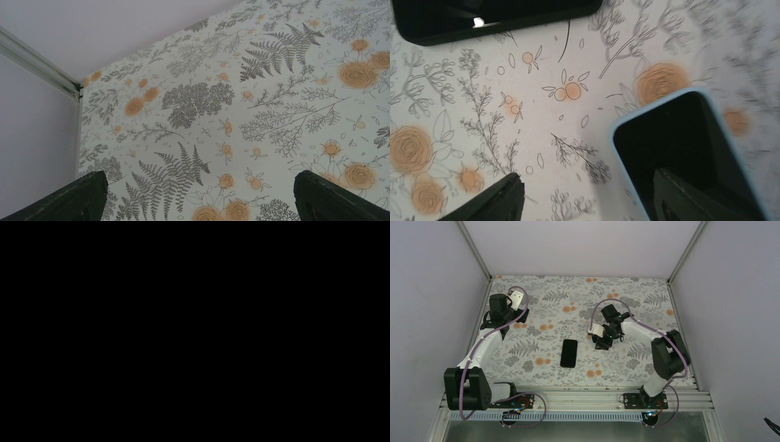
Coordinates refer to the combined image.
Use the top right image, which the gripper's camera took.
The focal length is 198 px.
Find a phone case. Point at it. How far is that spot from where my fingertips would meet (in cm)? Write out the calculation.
Where the fingertips would meet: pixel (589, 182), depth ≈ 9.5 cm
Phone case: pixel (684, 138), depth ≈ 13.3 cm
Forward = object depth − fingertip depth = 13.3 − 9.5 = 3.8 cm
Right of the fingertips ≈ 6.5 cm
Down from the fingertips ≈ -1.6 cm
Distance = √(forward² + right² + down²) = √(3.8² + 6.5² + (-1.6)²) = 7.7 cm
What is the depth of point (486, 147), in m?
0.15
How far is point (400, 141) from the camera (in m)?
0.16
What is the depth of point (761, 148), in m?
0.14
